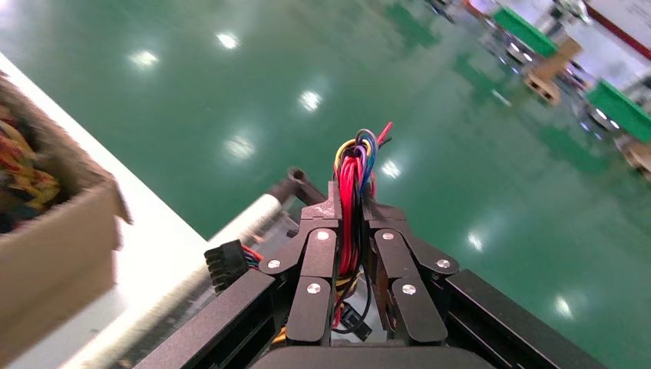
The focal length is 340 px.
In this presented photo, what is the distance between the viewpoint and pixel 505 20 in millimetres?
5006

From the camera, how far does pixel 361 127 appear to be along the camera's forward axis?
2.297 meters

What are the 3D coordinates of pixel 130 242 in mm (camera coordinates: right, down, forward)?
(-346, 95, 584)

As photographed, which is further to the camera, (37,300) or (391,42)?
(391,42)

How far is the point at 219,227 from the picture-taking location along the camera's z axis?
4.699 feet

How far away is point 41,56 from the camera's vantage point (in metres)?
1.539

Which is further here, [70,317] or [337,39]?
[337,39]

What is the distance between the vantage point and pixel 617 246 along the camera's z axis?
9.805 ft

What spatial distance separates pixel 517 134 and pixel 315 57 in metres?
2.318

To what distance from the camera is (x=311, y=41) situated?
2694 mm

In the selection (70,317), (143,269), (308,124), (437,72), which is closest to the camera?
(70,317)

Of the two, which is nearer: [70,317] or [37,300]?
[37,300]

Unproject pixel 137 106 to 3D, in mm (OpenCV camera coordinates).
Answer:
(-922, -397, 1615)

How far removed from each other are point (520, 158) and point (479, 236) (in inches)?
55.34

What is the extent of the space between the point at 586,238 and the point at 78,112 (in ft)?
11.917

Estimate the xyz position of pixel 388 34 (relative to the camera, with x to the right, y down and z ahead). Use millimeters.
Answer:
(637, -1605, 3478)

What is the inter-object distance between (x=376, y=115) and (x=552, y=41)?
166.78 inches

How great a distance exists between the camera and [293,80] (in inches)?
89.95

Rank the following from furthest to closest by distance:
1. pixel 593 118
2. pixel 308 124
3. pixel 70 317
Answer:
pixel 593 118 > pixel 308 124 > pixel 70 317

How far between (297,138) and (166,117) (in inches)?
27.50

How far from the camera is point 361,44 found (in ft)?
10.046

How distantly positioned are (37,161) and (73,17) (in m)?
1.919

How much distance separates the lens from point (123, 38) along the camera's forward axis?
6.008ft
